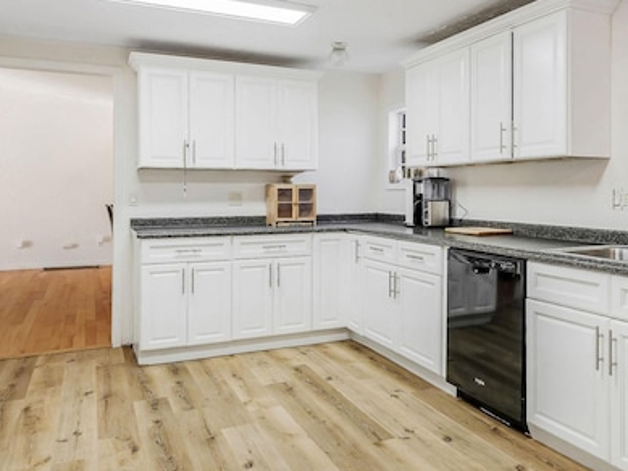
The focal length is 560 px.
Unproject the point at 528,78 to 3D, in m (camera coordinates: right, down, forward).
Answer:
(1.19, -0.87, 2.95)

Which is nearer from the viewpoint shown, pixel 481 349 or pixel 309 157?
pixel 481 349

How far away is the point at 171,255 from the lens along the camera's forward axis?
3.94m

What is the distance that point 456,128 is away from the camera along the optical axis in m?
3.57

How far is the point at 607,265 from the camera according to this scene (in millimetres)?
2182

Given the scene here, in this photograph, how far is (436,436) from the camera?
2.74 metres

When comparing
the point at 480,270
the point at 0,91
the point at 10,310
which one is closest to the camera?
the point at 480,270

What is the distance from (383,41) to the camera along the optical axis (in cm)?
402

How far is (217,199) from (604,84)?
3.07 m

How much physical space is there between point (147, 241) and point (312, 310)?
1324 millimetres

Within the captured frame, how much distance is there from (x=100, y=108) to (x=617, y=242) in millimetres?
7806

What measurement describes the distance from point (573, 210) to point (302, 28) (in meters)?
2.13

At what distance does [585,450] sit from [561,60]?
187 cm

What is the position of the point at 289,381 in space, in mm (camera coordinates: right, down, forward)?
(-143, 916, 3596)

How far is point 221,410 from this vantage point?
3163 millimetres

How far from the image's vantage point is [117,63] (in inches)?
172

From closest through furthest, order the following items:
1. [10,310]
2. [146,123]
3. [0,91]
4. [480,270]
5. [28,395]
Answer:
1. [480,270]
2. [28,395]
3. [146,123]
4. [10,310]
5. [0,91]

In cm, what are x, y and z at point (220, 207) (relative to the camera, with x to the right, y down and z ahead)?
(-77, -24, 474)

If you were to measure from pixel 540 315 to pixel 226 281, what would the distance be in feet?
7.46

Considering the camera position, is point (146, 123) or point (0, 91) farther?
point (0, 91)

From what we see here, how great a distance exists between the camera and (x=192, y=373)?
3.82m

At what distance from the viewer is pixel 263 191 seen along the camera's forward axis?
485cm

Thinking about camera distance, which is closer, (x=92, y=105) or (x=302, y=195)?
(x=302, y=195)
